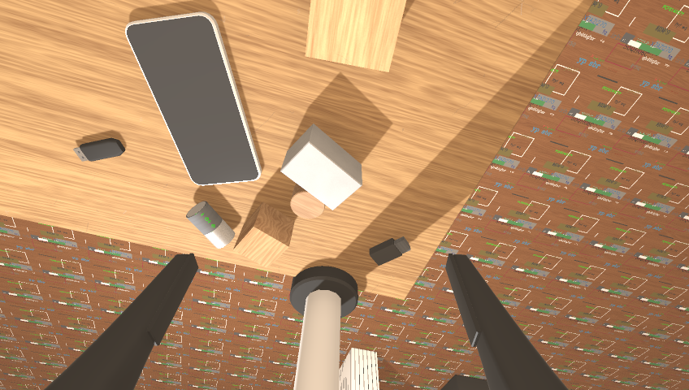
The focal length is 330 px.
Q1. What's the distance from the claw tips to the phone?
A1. 0.234 metres

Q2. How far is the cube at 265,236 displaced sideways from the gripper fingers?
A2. Left by 0.074 metres

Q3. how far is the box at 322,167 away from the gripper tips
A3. 0.177 metres

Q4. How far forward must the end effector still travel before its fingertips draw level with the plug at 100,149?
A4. 0.201 metres

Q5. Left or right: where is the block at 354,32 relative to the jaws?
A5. Right

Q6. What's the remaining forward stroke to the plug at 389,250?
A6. 0.197 metres

